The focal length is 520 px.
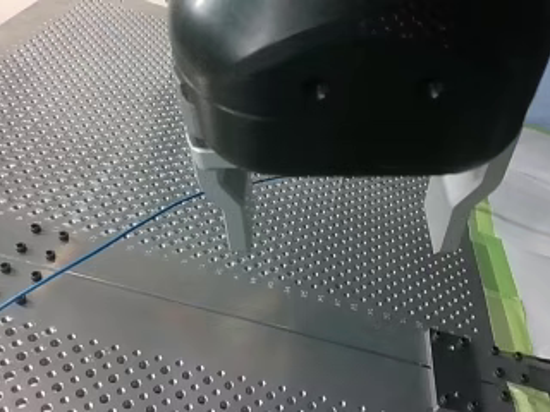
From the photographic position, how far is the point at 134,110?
0.784 meters

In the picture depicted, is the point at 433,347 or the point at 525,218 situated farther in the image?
the point at 525,218

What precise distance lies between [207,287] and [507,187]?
23.35 inches

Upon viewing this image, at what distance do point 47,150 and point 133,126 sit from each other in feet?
0.410

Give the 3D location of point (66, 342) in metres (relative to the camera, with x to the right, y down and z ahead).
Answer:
(-0.188, 0.124, 0.480)

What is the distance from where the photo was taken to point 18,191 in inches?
23.91

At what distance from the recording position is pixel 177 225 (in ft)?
2.053

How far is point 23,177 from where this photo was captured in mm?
625

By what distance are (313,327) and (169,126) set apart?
383 millimetres

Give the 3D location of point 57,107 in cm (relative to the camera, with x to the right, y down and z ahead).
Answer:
(-30.0, -13.6, 74.6)

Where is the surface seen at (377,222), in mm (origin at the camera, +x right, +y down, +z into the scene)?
(143, 23, 721)

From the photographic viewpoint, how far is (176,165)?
0.711 metres

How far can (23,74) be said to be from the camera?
78.4 centimetres

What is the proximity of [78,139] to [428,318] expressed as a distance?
19.68 inches

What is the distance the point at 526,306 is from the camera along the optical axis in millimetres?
665

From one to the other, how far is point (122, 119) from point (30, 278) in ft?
1.016

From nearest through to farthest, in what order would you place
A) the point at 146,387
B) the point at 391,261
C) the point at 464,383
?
the point at 146,387 < the point at 464,383 < the point at 391,261

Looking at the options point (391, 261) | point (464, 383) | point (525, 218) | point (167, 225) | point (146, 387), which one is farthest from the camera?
point (525, 218)

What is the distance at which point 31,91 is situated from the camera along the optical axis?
75.8 centimetres

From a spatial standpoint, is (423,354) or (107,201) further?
(107,201)

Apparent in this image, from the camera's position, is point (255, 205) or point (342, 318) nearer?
point (342, 318)

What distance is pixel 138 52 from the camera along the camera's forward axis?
91.9 cm

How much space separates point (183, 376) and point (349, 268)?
0.249 m
